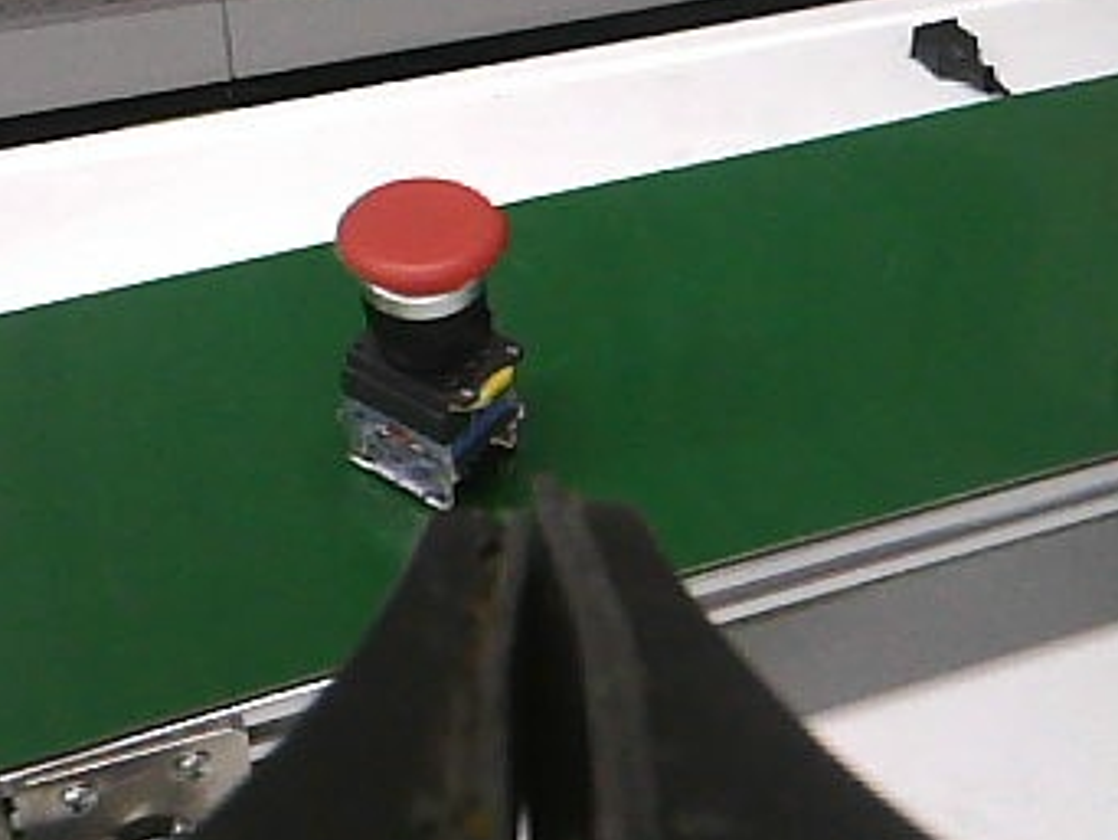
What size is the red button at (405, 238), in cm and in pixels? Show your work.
Actual size ≈ 3.8 cm
Opposite edges: (338, 238), (505, 238)
Size in pixels = 505 − 338 = 167 px
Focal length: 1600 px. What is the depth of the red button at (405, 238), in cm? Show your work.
Distance = focal length × actual size / size in pixels = 1600 × 3.8 / 167 = 36.4 cm
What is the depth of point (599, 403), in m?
0.42
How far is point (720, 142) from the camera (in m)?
0.63
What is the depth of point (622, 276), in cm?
46.4
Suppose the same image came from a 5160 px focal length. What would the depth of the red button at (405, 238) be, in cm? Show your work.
Distance = focal length × actual size / size in pixels = 5160 × 3.8 / 167 = 117.4 cm
